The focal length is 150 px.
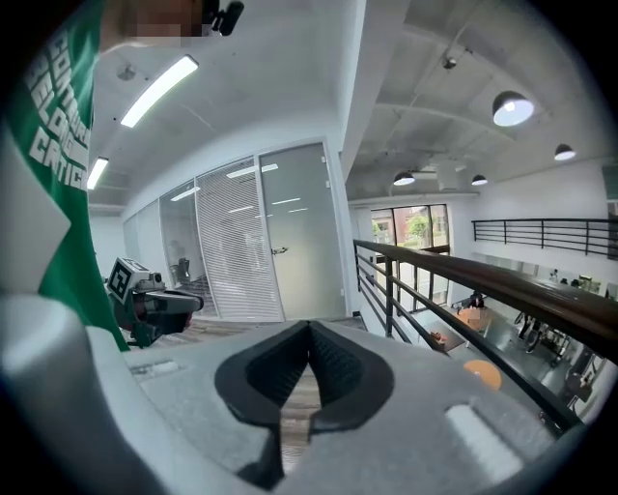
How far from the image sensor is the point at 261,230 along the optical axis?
68.23 inches

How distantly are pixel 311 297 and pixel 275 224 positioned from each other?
3.220 ft

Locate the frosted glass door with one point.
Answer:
(301, 233)

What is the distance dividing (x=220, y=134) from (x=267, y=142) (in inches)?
34.42

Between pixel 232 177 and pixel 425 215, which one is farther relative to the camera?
pixel 425 215

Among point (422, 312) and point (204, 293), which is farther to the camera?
point (422, 312)

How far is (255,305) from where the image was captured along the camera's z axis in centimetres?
185.9

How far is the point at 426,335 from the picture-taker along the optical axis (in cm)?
53.7

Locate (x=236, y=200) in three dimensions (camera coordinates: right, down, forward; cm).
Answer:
(-97.4, -62.1, 173.6)

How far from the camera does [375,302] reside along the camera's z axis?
1510 mm

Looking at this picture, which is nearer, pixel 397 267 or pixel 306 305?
pixel 306 305

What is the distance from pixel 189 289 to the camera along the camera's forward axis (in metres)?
2.01

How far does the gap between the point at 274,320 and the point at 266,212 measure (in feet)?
4.68

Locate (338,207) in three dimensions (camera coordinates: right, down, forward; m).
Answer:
(0.297, -0.441, 1.529)

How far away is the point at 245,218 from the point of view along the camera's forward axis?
1.74m

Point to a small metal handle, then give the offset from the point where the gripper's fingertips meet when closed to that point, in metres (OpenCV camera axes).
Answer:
(279, 251), offset (-0.371, -0.010, 1.633)

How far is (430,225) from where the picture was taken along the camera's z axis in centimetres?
393.6

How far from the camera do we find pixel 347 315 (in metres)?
1.67

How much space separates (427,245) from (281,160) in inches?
191.28
